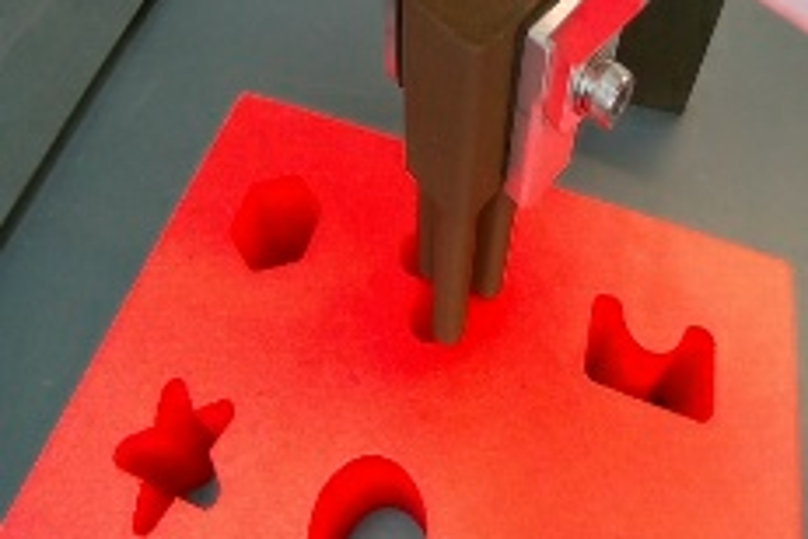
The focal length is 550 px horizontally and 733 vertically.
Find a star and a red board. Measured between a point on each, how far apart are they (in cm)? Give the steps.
Star: pixel (169, 446), depth ≈ 19.1 cm
Red board: pixel (246, 330), depth ≈ 19.3 cm
Offset across the image ≈ 4.0 cm
Depth offset = 19.3 − 19.1 = 0.2 cm
Straight-line distance = √(offset across the image² + depth offset²) = √(4.0² + 0.2²) = 4.0 cm
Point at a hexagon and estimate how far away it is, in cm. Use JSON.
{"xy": [278, 215], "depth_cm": 23.4}
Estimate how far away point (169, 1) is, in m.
0.35
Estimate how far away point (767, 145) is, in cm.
28.7
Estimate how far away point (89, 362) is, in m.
0.24
